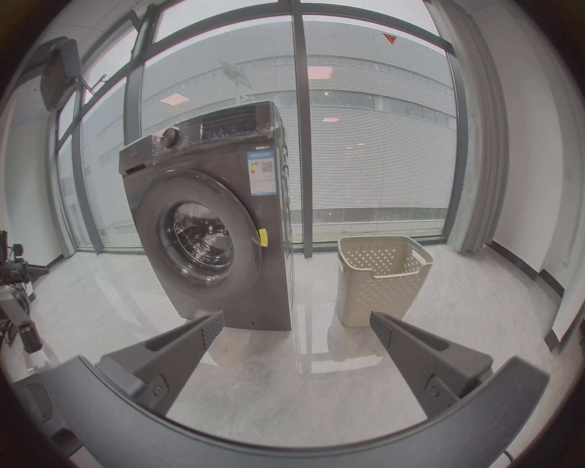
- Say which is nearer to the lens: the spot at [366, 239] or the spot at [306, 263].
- The spot at [366, 239].
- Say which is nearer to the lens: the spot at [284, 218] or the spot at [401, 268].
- The spot at [284, 218].
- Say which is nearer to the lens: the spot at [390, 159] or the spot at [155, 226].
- The spot at [155, 226].
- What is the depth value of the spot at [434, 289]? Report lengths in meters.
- Roughly 0.745 meters.
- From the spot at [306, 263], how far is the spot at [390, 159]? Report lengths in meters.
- Roughly 1.004 meters.
